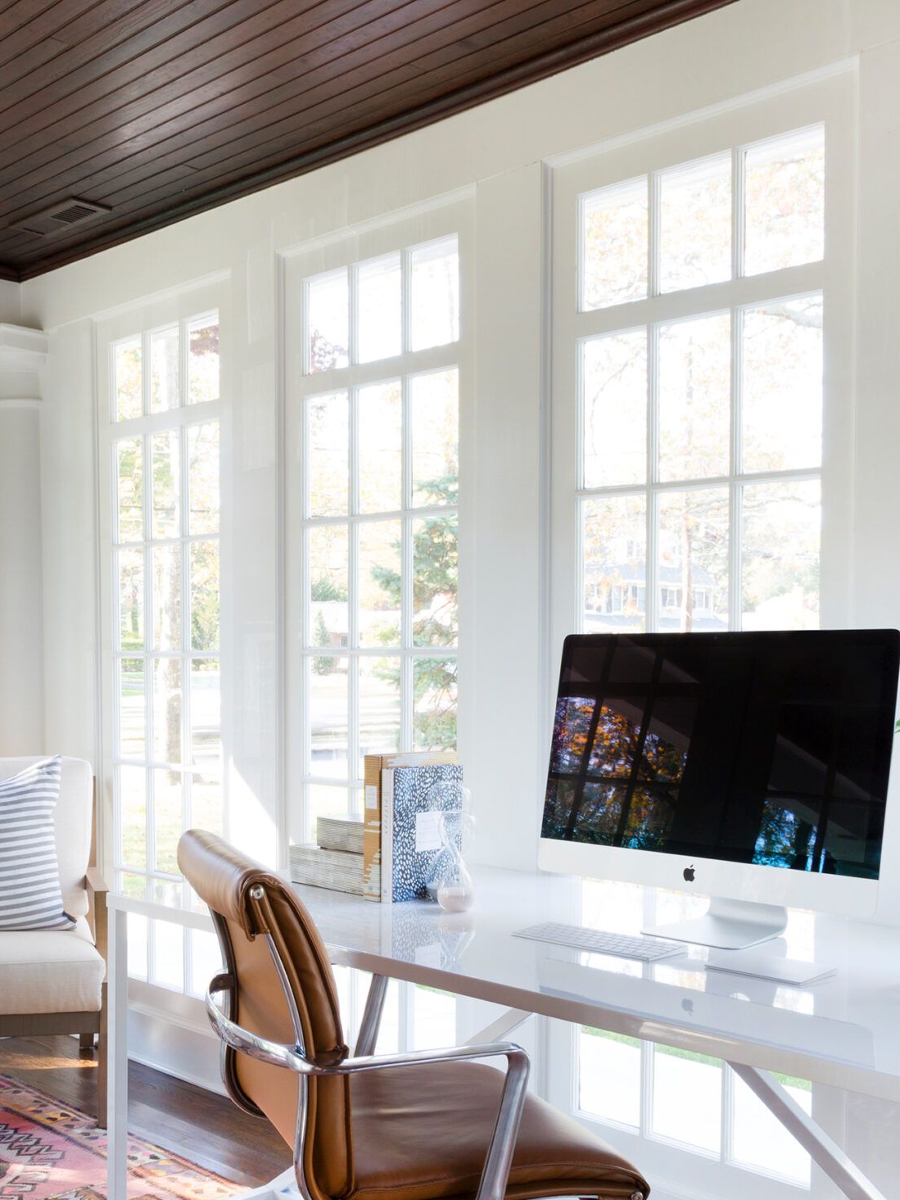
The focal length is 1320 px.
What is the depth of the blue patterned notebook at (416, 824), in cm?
255.9
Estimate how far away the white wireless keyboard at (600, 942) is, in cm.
213.9
